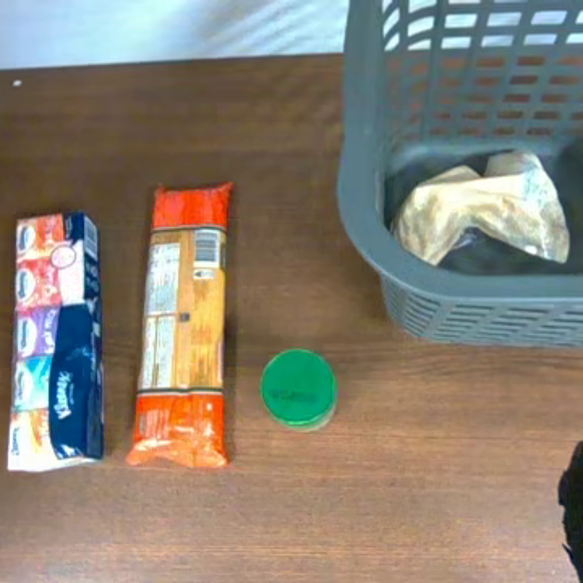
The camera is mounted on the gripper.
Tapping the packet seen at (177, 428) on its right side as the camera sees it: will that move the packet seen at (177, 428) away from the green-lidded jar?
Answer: Yes.
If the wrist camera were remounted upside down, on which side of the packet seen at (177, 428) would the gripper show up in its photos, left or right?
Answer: Left.
